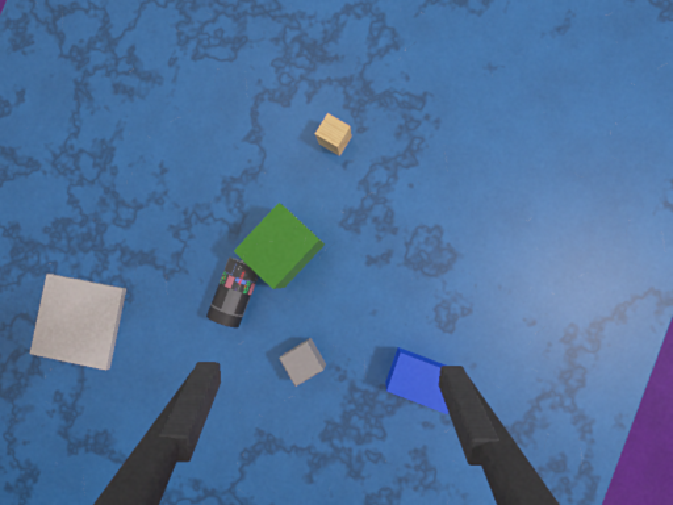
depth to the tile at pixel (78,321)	46.2 centimetres.
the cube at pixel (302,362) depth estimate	42.0 centimetres.
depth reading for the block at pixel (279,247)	40.2 centimetres.
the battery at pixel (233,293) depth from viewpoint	42.6 centimetres.
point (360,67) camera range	46.3 centimetres.
